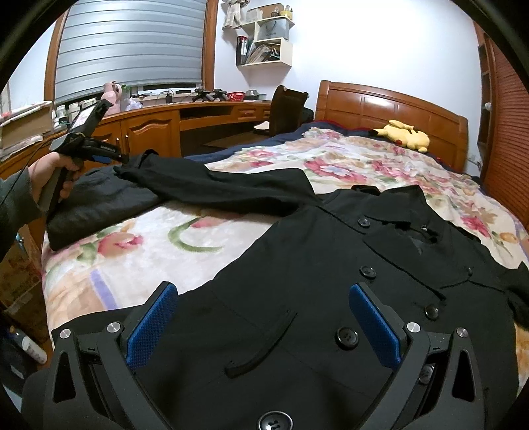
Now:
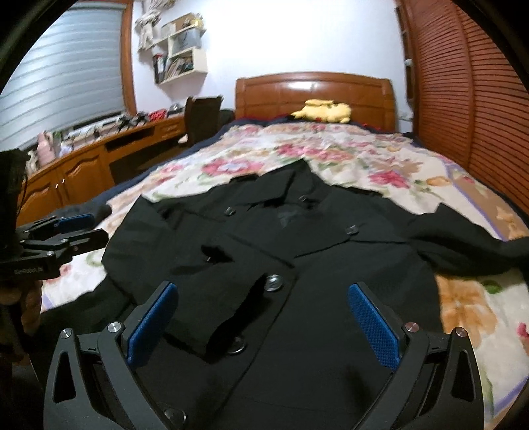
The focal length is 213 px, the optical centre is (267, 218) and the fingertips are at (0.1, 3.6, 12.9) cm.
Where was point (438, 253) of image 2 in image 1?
[518, 304]
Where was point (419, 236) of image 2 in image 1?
[511, 287]
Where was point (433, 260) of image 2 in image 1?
[515, 310]
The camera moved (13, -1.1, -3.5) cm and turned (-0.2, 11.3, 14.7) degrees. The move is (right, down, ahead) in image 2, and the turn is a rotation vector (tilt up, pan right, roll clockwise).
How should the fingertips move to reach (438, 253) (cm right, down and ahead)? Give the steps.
Match in image 1: (518, 304)
Lens distortion: too large to triangulate
Depth ≈ 19.0 cm
Right of the camera ≈ 20.5 cm
Down from the camera ≈ 4.2 cm
From the fingertips = (right, down, depth) - fingertips = (20.5, 4.2, 19.0) - (0.1, 3.6, 12.9) = (20.4, 0.6, 6.1) cm
Would closing now pinch that exact spot? no
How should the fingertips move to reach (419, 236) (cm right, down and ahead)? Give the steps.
Match in image 1: (511, 287)
Lens distortion: too large to triangulate
Depth ≈ 21.8 cm
Right of the camera ≈ 19.3 cm
Down from the camera ≈ 2.3 cm
From the fingertips = (right, down, depth) - fingertips = (19.3, 2.3, 21.8) - (0.1, 3.6, 12.9) = (19.2, -1.3, 8.9) cm
Would closing now pinch that exact spot? no
